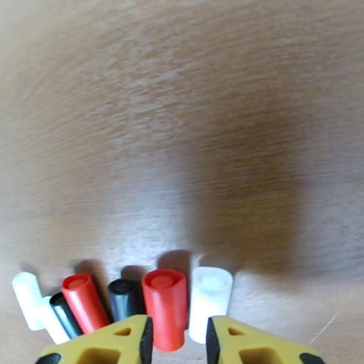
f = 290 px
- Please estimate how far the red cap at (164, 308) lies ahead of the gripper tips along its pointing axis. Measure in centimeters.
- Something like 1.6cm.
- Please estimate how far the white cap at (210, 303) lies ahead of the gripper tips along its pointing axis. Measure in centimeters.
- Something like 1.5cm.
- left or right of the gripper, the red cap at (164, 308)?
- Left.
